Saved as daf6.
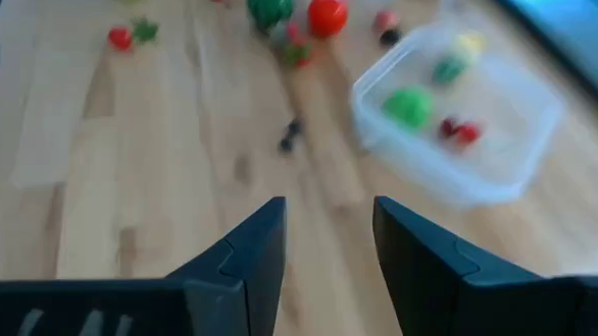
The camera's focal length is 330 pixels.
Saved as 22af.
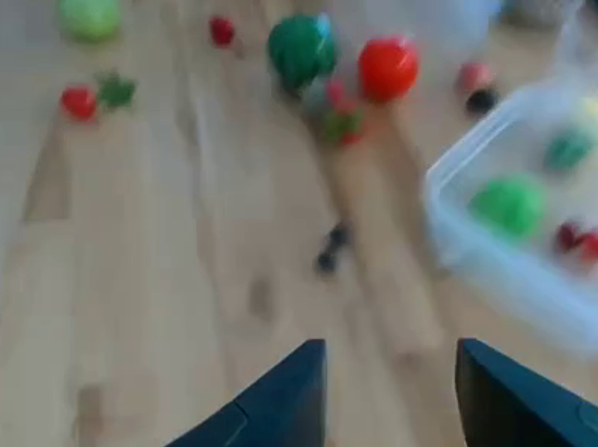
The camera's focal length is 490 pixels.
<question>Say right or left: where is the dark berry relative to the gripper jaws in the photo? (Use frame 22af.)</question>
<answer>right</answer>
